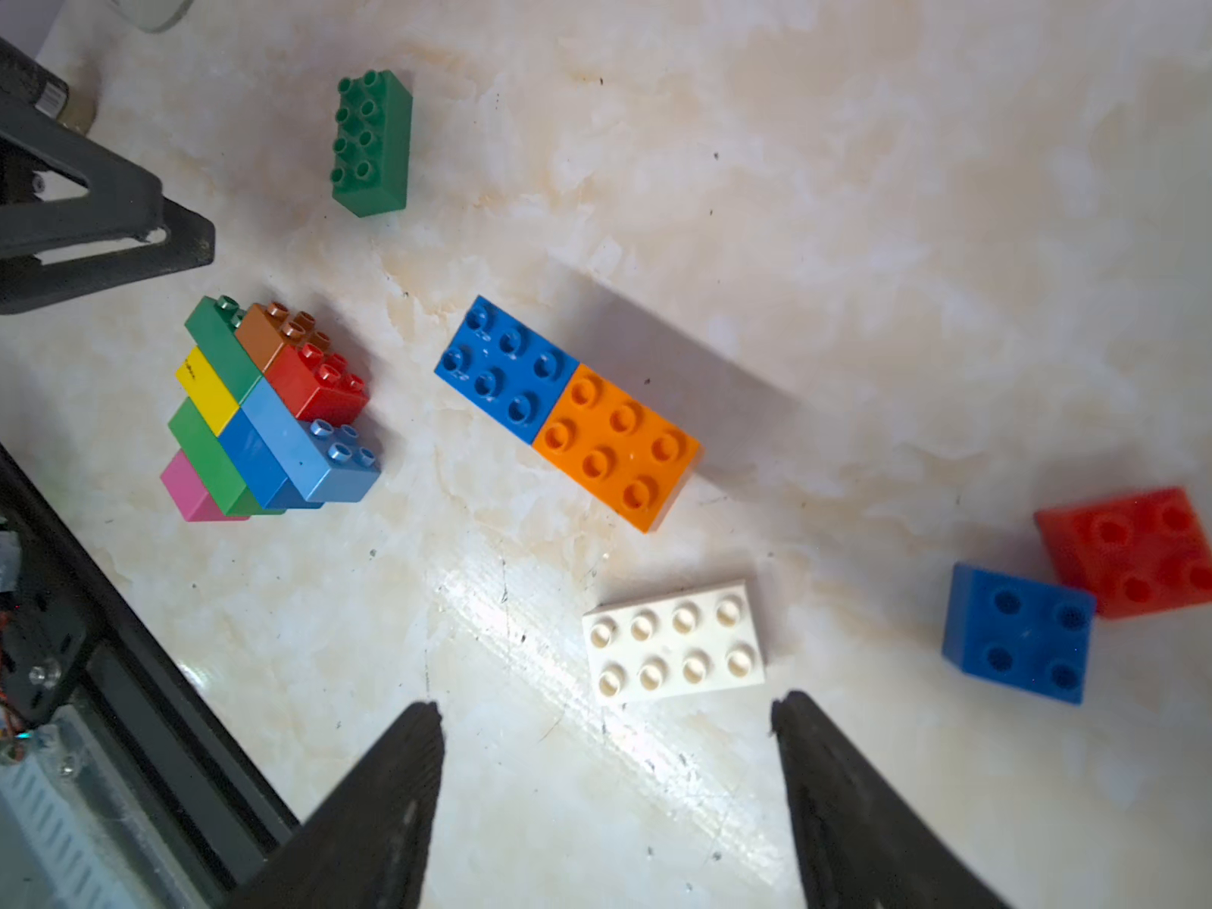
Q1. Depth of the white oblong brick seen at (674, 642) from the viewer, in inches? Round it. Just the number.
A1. 8

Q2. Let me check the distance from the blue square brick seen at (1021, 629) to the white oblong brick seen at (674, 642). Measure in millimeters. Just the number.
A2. 113

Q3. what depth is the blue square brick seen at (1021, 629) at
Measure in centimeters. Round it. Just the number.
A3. 16

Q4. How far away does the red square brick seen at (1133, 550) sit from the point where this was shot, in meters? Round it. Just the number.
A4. 0.16

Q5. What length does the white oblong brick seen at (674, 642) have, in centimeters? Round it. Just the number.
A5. 7

